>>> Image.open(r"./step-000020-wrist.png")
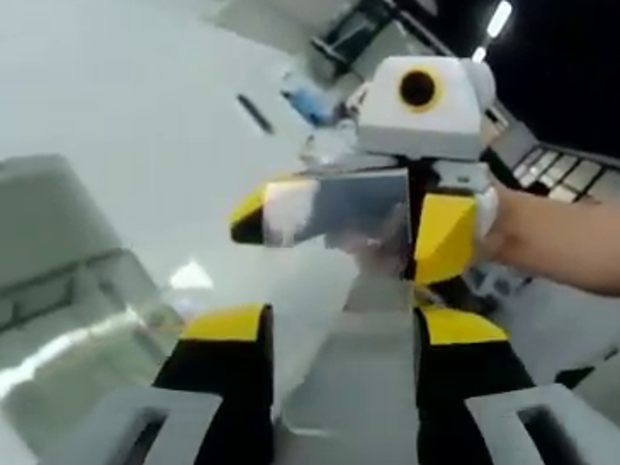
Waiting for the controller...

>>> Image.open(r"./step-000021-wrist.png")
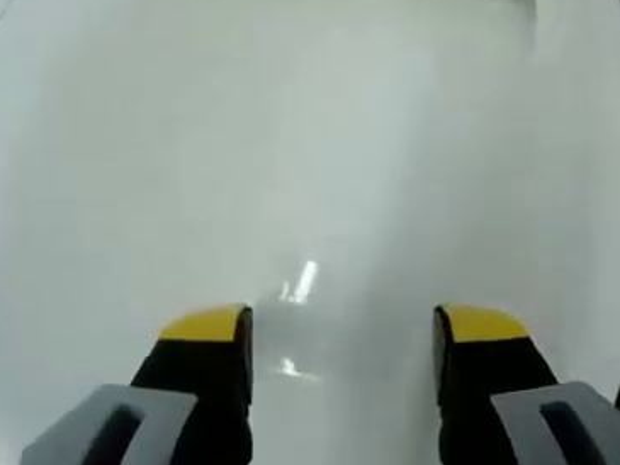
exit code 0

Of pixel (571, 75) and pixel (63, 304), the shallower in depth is pixel (571, 75).
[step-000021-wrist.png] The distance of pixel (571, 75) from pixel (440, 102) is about 78 millimeters.
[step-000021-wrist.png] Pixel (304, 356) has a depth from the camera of 142 millimeters.
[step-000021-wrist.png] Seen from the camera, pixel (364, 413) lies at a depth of 135 millimeters.
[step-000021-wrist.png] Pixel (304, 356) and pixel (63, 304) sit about 135 millimeters from each other.
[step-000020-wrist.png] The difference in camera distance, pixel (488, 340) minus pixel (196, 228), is -325 millimeters.
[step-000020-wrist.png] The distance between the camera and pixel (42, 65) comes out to 337 millimeters.
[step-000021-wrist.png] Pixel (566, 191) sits 131 millimeters from the camera.
